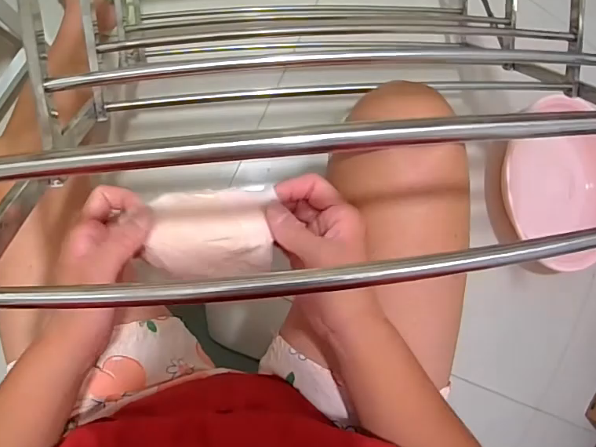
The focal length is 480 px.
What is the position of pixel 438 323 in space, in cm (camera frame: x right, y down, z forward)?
(11.8, 8.3, 38.2)

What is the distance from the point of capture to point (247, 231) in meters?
0.337

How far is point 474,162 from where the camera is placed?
36.40 inches

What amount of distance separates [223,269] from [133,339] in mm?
162

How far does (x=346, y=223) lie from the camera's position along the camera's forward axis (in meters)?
0.342

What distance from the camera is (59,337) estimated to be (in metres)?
0.278

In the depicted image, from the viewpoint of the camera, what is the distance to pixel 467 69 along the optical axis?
2.892 feet

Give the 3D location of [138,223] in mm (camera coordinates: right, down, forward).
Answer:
(-105, 1, 306)

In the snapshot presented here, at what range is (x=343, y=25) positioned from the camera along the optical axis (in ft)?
2.296

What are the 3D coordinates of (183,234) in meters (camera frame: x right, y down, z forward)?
(-0.078, 0.008, 0.323)

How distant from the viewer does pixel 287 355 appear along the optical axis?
1.403 ft

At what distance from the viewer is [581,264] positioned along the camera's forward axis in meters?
0.893

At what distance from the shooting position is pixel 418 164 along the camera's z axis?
362mm
